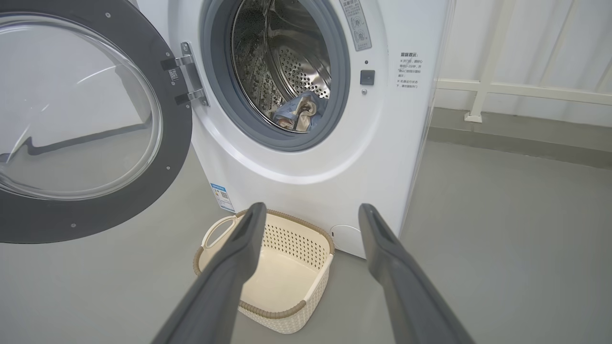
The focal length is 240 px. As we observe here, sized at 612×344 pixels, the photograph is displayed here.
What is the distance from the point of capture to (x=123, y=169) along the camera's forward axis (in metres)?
0.474

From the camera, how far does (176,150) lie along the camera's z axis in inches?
21.55

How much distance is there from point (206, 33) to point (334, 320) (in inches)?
26.35

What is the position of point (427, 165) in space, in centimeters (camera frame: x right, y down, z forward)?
(50.8, -10.9, 97.2)

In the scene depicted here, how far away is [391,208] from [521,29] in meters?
1.061

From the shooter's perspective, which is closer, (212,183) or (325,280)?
(325,280)

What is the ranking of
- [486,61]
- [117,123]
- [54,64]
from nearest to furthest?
[54,64] → [117,123] → [486,61]

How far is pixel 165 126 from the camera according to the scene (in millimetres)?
511

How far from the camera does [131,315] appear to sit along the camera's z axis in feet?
1.908

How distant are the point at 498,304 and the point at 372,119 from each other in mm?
514

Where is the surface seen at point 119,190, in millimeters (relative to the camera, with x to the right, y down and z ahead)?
(-381, -1, 477)

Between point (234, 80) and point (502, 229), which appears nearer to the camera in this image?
point (234, 80)

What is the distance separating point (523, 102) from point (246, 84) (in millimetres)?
1270

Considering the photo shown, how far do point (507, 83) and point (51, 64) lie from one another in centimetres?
144.6

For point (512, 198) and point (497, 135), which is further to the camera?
point (497, 135)

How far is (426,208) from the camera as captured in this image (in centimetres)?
78.3

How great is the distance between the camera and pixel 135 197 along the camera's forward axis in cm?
50.7

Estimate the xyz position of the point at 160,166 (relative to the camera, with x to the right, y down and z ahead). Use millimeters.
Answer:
(-326, -57, 529)

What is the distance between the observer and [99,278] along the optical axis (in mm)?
675

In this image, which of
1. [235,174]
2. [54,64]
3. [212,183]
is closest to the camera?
[54,64]

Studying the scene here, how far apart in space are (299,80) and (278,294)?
0.679 meters

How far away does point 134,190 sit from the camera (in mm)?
501

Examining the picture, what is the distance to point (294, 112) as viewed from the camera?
0.597 metres
